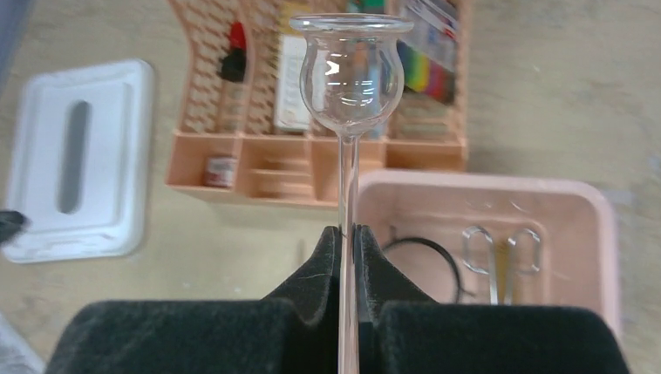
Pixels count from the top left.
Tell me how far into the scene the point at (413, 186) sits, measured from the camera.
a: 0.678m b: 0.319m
b

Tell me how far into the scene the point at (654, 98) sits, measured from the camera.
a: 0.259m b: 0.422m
b

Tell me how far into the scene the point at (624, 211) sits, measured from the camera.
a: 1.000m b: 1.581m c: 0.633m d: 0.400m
d

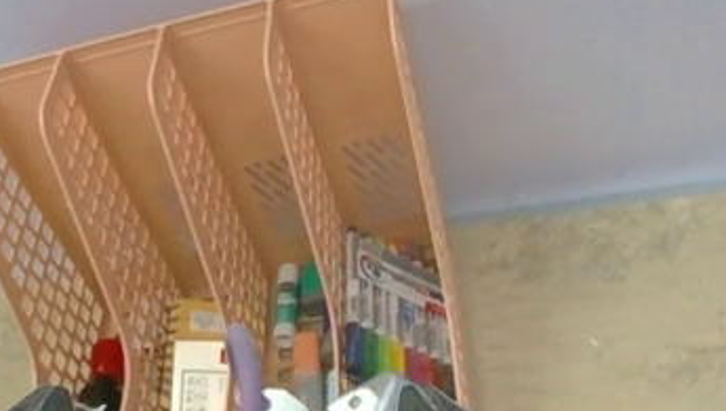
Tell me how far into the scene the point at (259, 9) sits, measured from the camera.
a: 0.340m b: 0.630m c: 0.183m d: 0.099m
b

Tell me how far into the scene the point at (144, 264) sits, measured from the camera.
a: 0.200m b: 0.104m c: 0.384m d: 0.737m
d

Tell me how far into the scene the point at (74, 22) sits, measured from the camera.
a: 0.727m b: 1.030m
a

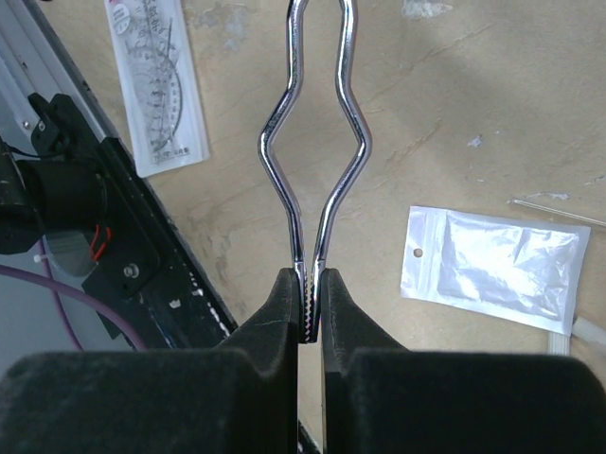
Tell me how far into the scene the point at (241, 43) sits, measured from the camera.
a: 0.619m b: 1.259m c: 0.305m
c

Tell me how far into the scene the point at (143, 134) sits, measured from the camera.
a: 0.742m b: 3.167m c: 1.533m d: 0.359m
d

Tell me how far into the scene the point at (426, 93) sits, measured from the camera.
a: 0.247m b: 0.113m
a

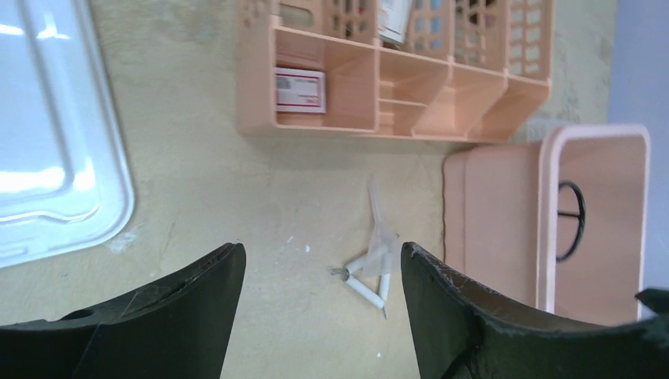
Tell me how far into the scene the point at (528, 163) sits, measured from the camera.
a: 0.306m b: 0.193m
a

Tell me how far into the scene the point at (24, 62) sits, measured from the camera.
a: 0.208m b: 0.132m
a

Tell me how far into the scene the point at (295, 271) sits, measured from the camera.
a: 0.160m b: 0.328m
b

